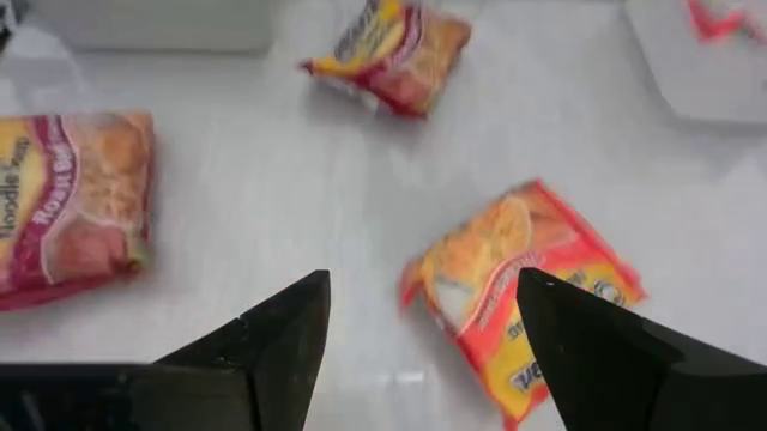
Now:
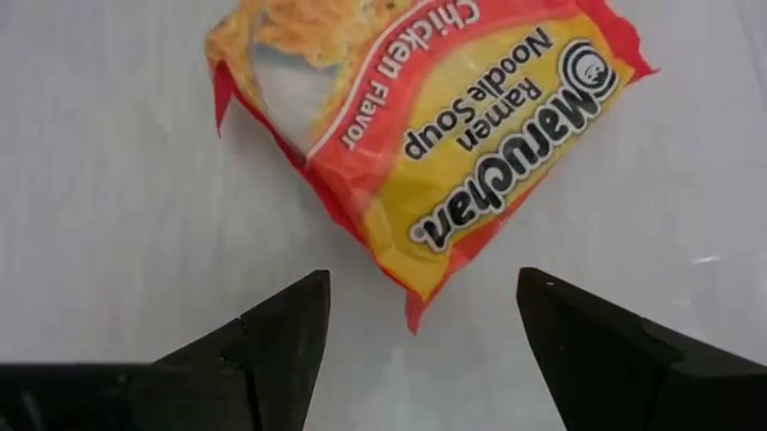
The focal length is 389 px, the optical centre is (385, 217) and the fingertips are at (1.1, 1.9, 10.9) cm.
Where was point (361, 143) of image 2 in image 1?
[486, 327]
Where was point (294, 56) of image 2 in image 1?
[454, 281]
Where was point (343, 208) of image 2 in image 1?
[475, 362]
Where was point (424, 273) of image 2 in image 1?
[518, 404]
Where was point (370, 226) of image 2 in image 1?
[489, 373]
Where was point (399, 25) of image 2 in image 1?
[504, 265]
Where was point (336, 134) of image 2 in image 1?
[474, 322]
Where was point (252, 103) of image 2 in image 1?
[434, 304]
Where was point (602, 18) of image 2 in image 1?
[616, 263]
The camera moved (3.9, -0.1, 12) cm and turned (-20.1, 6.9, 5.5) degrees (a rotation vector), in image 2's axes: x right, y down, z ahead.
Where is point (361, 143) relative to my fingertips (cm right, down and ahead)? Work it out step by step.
Match in image 1: (486, 327)
Lens distortion: small
With the camera's turn undone = (486, 327) rotated by (20.1, -6.9, -5.5) degrees = (438, 179)
Shift in x = 438 - 361 = 77 px
Pixels from centre = 438 - 385 = 53 px
Depth = (focal length * move right - pixels from centre * move ahead) / shift = (389 * 3.9 - 53 * 12) / 77 = (1517.1 - 636) / 77 = 881.1 / 77 = 11.4 cm
Right of the camera = (x - centre x) * depth / focal length = (361 - 385) * 11.4 / 389 = -0.7 cm
Down from the camera = (y - centre y) * depth / focal length = (143 - 217) * 11.4 / 389 = -2.2 cm
From the fingertips = (right, down, depth) - fingertips = (-0.7, -2.2, 11.4) - (1.1, 1.9, 10.9) = (-1.8, -4.1, 0.5) cm
Would the fingertips close on that exact spot? no
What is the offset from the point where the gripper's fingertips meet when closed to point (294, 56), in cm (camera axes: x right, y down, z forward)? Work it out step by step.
Match in image 1: (454, 281)
Lens distortion: small
With the camera's turn undone = (454, 281) rotated by (20.1, -6.9, -5.5) degrees = (406, 139)
Shift in x = 406 - 294 = 112 px
Pixels from centre = 406 - 385 = 21 px
Depth = (focal length * move right - pixels from centre * move ahead) / shift = (389 * 3.9 - 21 * 12) / 112 = (1517.1 - 252) / 112 = 1265.1 / 112 = 11.3 cm
Right of the camera = (x - centre x) * depth / focal length = (294 - 385) * 11.3 / 389 = -2.6 cm
Down from the camera = (y - centre y) * depth / focal length = (56 - 217) * 11.3 / 389 = -4.7 cm
From the fingertips = (right, down, depth) - fingertips = (-2.6, -4.7, 11.3) - (1.1, 1.9, 10.9) = (-3.7, -6.6, 0.4) cm
Would the fingertips close on that exact spot? no
